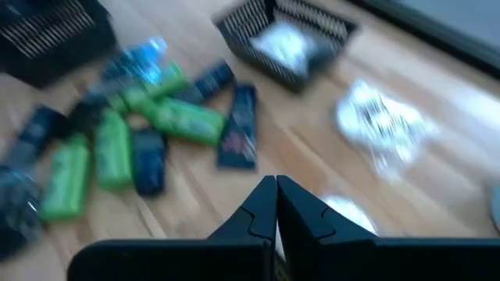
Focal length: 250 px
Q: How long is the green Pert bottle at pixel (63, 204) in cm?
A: About 9.7 cm
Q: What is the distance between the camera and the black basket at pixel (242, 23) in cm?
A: About 35.5 cm
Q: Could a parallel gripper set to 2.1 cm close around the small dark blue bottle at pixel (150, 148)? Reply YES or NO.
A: NO
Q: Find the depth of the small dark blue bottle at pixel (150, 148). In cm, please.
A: About 27.8 cm
